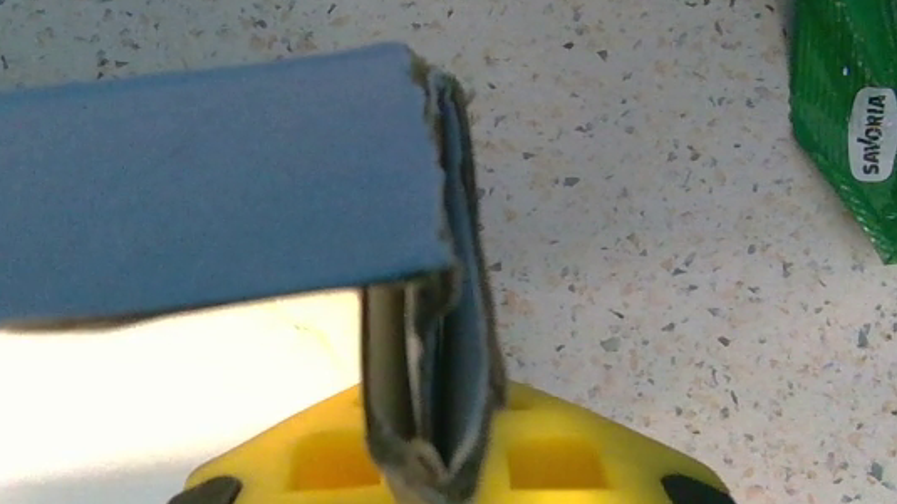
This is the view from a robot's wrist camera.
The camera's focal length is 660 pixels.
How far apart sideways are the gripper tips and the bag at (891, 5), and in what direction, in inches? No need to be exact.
Something like 4 inches right.

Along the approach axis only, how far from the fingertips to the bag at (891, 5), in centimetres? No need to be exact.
Close to 8 centimetres.

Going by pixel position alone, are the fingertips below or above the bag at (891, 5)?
In the photo, the fingertips are below the bag at (891, 5).

